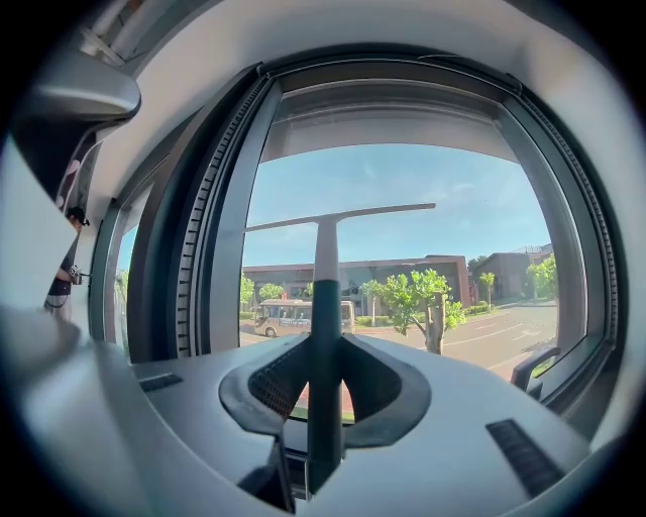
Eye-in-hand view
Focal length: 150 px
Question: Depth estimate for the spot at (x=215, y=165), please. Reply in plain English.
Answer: Looking through the camera, the spot at (x=215, y=165) is about 0.163m away.

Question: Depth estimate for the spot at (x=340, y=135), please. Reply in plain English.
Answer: Looking through the camera, the spot at (x=340, y=135) is about 0.321m away.

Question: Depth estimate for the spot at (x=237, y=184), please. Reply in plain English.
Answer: Looking through the camera, the spot at (x=237, y=184) is about 0.199m away.

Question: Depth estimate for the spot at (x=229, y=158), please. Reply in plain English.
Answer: Looking through the camera, the spot at (x=229, y=158) is about 0.181m away.

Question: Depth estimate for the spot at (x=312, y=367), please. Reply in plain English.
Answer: Looking through the camera, the spot at (x=312, y=367) is about 0.087m away.

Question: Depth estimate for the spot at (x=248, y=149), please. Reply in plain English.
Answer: Looking through the camera, the spot at (x=248, y=149) is about 0.213m away.

